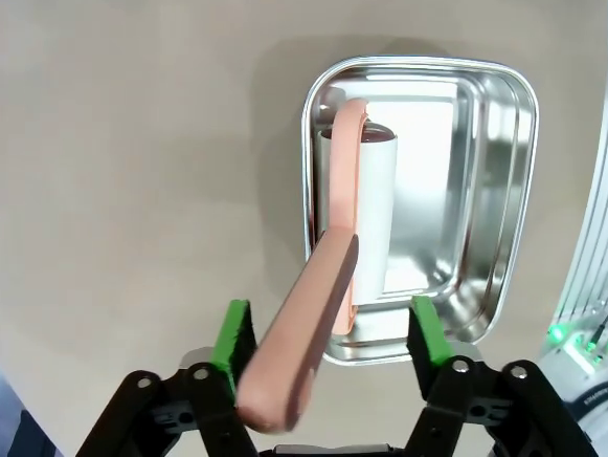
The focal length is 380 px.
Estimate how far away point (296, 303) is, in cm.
13.8
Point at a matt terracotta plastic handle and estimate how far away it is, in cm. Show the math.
Location: (316, 305)
Edges: (276, 315), (327, 341)
Apparent size = √((327 - 276)² + (341 - 315)²) = 57 px
Physical size ≈ 2.1 cm
Depth = focal length × physical size / apparent size = 380 × 2.1 / 57 = 14.0 cm
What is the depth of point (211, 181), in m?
0.232
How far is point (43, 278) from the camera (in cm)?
24.3
